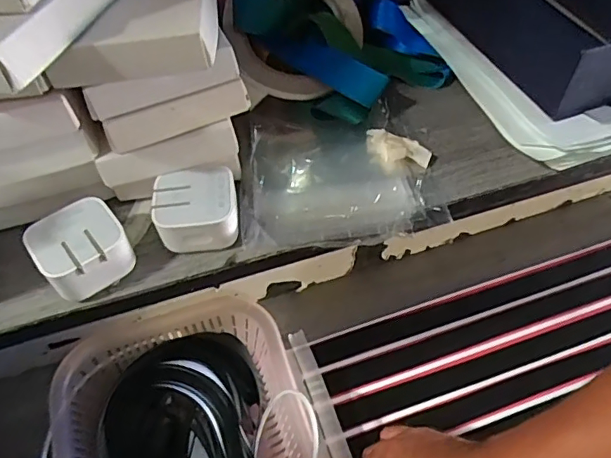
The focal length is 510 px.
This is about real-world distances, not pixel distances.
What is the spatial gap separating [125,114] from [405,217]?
6.60 inches

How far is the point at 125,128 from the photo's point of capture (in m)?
0.275

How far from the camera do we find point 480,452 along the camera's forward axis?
1.268 ft

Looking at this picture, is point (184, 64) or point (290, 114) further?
point (290, 114)

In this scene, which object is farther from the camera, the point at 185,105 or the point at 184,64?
the point at 185,105

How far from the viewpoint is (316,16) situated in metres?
0.356

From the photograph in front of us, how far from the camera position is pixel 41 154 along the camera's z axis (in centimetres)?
26.8

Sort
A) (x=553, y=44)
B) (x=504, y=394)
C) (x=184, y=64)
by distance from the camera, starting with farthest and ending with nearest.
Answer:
(x=504, y=394) → (x=553, y=44) → (x=184, y=64)

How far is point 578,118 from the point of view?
333mm

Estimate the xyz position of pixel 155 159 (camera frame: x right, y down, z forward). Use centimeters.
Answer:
(-8.7, -4.0, 29.2)

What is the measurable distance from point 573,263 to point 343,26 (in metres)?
0.428

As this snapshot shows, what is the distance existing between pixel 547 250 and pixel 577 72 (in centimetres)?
36.5

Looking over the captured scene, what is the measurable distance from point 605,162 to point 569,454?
0.656 ft

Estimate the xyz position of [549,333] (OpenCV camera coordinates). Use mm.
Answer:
(273, 117, 566)

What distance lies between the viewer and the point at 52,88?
252mm

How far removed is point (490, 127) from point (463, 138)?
2.0 cm

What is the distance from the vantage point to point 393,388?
0.538 meters

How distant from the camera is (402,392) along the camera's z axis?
0.536 m

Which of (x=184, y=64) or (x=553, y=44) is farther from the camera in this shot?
(x=553, y=44)

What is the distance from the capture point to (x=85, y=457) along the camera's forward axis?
0.454 meters

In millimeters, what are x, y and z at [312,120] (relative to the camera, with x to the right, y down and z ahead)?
(5, -77, 358)

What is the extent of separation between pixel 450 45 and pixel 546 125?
106 mm

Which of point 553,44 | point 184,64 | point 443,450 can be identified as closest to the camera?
point 184,64
